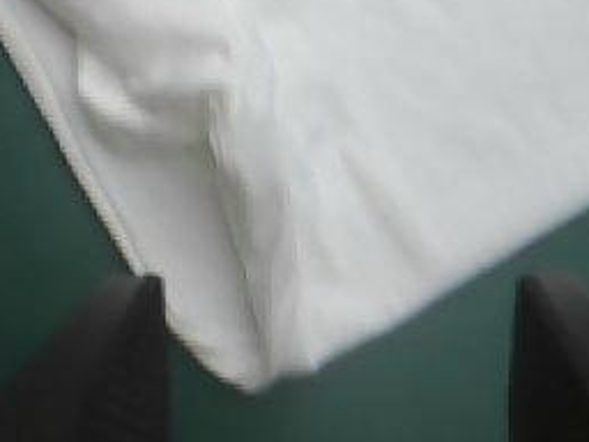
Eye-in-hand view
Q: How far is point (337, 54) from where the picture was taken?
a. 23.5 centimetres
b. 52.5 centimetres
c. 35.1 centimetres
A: c
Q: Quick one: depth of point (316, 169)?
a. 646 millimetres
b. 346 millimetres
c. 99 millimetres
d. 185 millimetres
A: b
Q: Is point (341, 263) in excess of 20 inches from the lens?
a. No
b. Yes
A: a
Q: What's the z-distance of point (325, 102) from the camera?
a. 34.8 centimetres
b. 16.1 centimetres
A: a
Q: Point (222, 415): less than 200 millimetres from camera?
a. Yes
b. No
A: b
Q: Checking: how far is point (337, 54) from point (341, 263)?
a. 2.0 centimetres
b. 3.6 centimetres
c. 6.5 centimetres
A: c
